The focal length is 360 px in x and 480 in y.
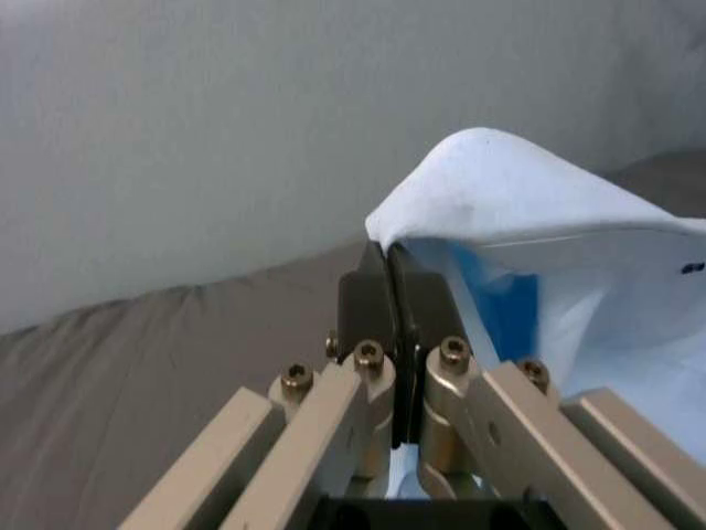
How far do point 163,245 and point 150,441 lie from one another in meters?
0.248

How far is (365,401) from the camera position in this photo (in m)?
0.087

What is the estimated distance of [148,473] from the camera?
41.1 centimetres

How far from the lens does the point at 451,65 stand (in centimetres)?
49.5

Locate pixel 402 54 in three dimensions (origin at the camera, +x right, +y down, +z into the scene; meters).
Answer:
(0.071, -0.215, 0.485)

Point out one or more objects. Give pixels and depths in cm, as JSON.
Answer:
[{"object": "cloth", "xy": [517, 211], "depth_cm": 15.0}]

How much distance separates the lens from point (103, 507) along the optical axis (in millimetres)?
395

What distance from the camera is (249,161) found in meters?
0.535

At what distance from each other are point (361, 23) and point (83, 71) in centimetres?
36.8

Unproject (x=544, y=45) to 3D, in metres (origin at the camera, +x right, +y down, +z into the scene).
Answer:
(0.268, -0.228, 0.491)

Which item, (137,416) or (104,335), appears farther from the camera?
(104,335)

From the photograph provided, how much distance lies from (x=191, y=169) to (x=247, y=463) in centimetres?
53.1

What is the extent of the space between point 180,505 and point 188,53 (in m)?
0.508

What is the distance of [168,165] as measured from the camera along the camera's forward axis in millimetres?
530

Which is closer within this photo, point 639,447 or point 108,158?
point 639,447

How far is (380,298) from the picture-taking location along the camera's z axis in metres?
0.115

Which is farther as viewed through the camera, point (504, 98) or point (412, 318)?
point (504, 98)

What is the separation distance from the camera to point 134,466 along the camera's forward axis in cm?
41.8
